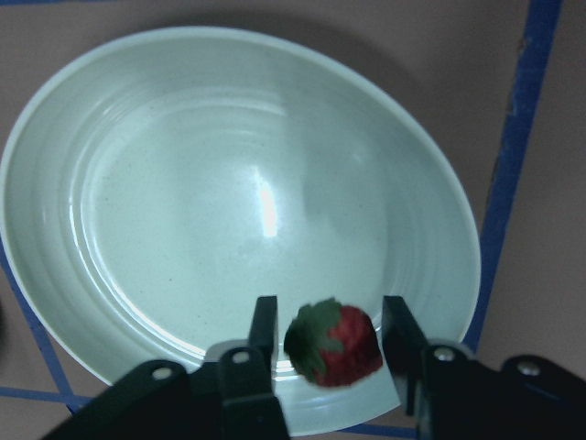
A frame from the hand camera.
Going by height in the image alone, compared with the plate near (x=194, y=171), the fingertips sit lower.
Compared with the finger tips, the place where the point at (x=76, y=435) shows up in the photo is lower.
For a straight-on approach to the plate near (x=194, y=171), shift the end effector 5.6 cm left and 5.3 cm up.
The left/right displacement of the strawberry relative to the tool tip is 0.1 cm left.
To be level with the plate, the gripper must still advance 2.8 cm.
